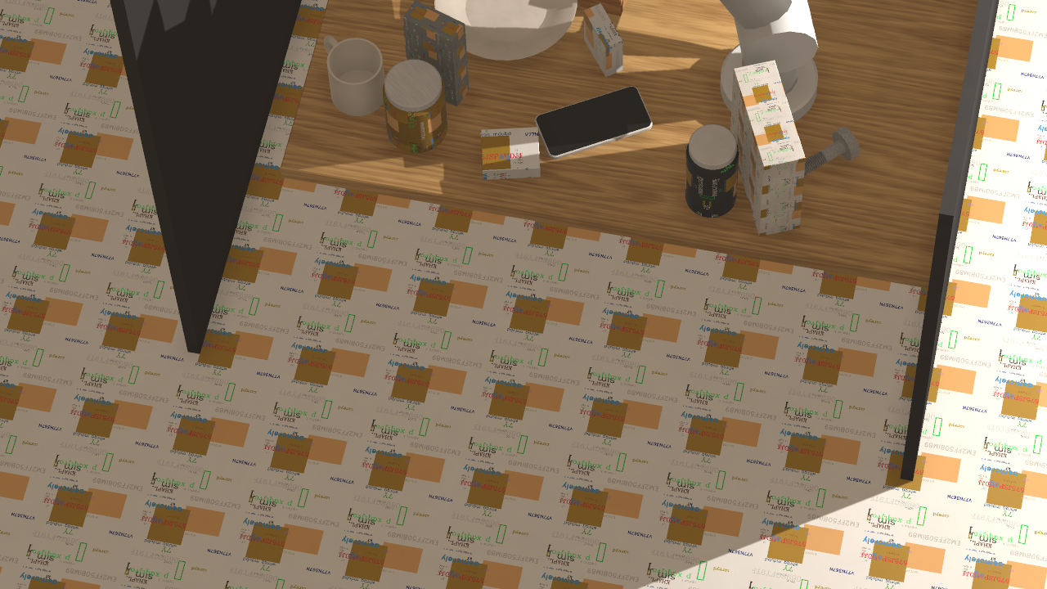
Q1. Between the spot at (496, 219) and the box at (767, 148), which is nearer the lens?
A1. The box at (767, 148)

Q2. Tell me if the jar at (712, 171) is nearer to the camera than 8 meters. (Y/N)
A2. Y

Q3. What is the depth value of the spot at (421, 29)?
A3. 5.21 meters

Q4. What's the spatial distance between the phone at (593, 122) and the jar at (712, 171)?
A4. 0.26 meters

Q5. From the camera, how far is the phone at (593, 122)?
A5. 5.31 meters

